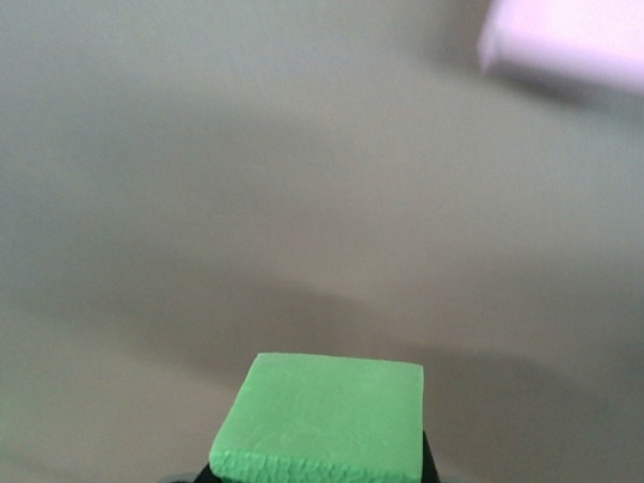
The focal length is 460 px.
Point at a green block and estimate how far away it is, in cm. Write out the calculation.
Location: (318, 448)
Opposite edges: (210, 462), (420, 466)
Size in pixels = √((420 − 210)² + (466 − 462)²) = 210 px
True size ≈ 5.6 cm
Distance from the camera = focal length × true size ÷ size in pixels = 460 × 5.6 ÷ 210 = 12.3 cm
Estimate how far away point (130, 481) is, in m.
0.321
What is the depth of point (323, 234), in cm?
24.2
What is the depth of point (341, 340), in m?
0.261
